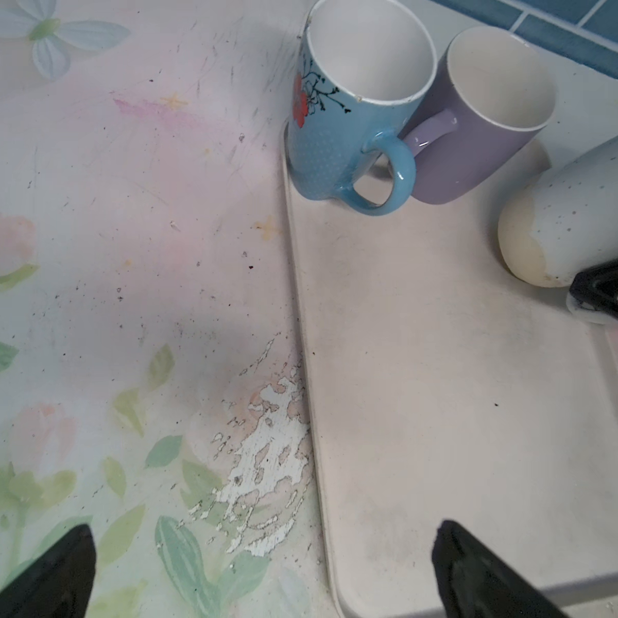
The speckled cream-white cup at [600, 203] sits 11 in from the gripper's fingertips.
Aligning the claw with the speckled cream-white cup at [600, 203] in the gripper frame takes 9 in right and 2 in up.
